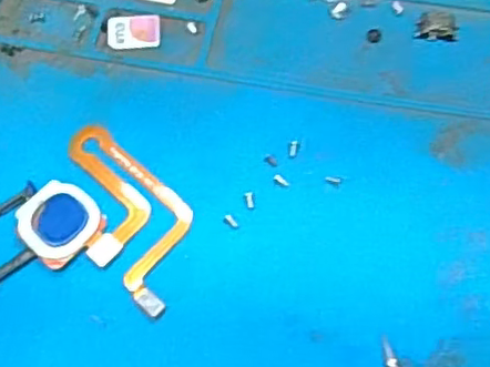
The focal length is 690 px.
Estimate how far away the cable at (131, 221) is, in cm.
14.8
